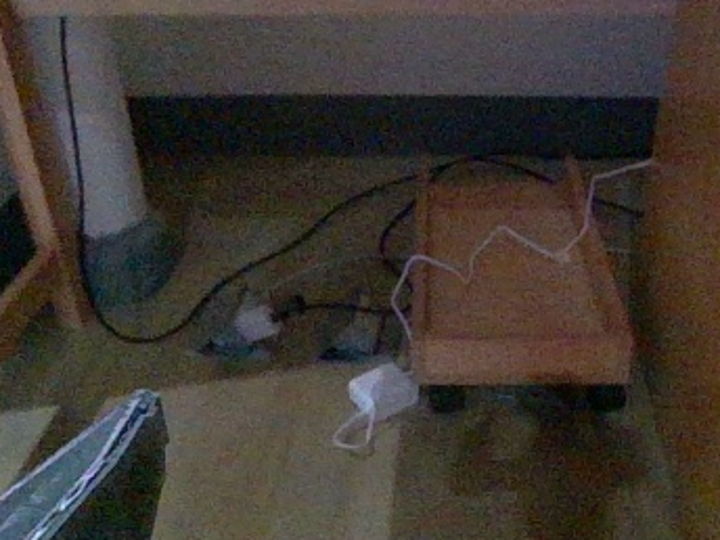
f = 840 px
How far is the point at x=13, y=363 from where the picture was taken, in m? Answer: Roughly 1.11 metres.
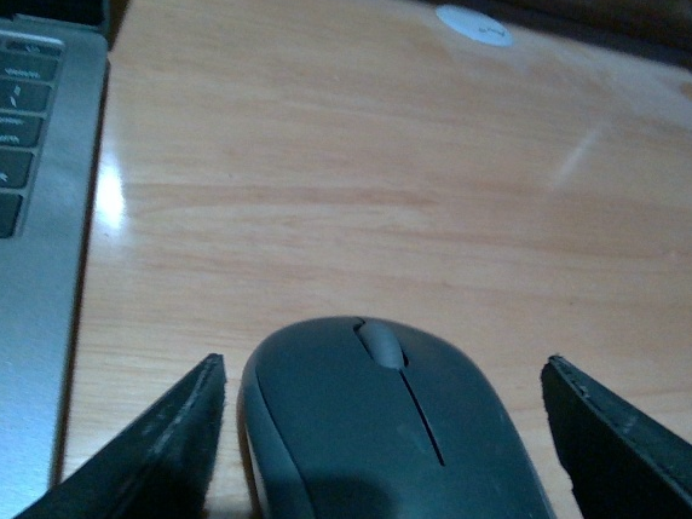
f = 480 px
How far is the point at x=672, y=499 from where the picture was taken, in m? Answer: Roughly 0.07 metres.
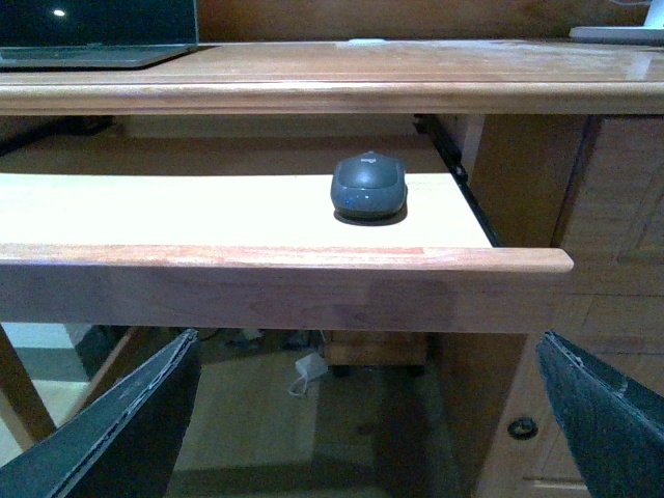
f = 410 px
How far is the point at x=202, y=225 from where the picture was taken, in m? Answer: Roughly 0.32 metres.
